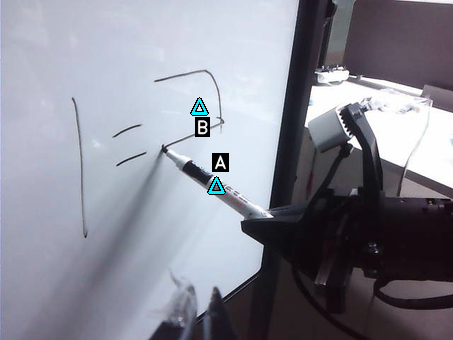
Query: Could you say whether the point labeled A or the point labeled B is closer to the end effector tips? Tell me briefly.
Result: The point labeled A.
